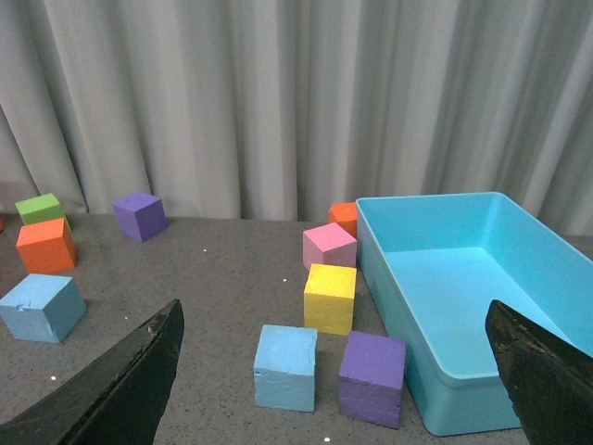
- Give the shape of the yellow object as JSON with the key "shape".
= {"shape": "cube"}
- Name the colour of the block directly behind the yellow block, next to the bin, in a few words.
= Pink
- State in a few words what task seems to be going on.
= Putting coloured blocks into a bin
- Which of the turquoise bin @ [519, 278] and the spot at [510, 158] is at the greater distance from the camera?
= spot at [510, 158]
